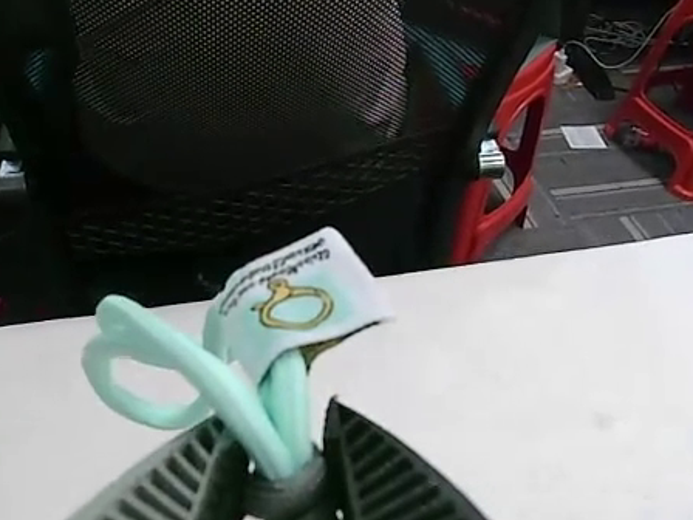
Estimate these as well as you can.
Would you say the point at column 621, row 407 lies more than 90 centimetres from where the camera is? Nope.
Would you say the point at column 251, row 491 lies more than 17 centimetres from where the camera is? Nope.
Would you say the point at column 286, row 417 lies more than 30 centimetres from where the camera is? Nope.
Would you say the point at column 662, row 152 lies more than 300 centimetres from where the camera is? Nope.
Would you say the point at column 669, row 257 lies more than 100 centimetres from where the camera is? Nope.
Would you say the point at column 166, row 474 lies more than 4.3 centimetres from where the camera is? Yep.
